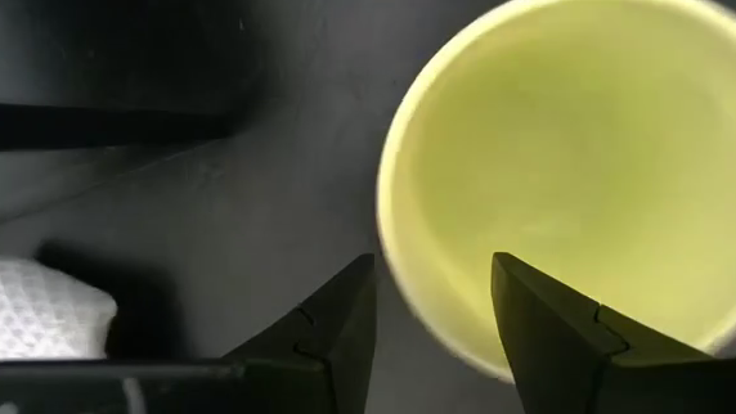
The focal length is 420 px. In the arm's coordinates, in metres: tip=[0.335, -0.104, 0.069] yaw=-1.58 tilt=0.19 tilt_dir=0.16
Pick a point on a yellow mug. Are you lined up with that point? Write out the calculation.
Yellow mug: pixel (593, 148)
Where the gripper would land: (427, 220)
Gap right in the image ≈ 0.052 m
Gap up in the image ≈ 0.031 m
Image right, in the arm's axes = (cos(yaw), sin(yaw)) = (cos(-1.58), sin(-1.58)) = (-0.009, -1.000)
Image up, in the arm's axes = (-sin(yaw), cos(yaw)) = (1.000, -0.009)
Move = gap right · image right + gap up · image up = 0.052 · (-0.009, -1.000) + 0.031 · (1.000, -0.009) = (0.031, -0.052) m
Goal = tip + move = (0.335, -0.104) + (0.031, -0.052) = (0.366, -0.156) m
Length of the move = √(0.031² + (-0.052)²) = 0.061 m
Lined up (within 0.02 m)? 0.061 ≥ 0.02, so no
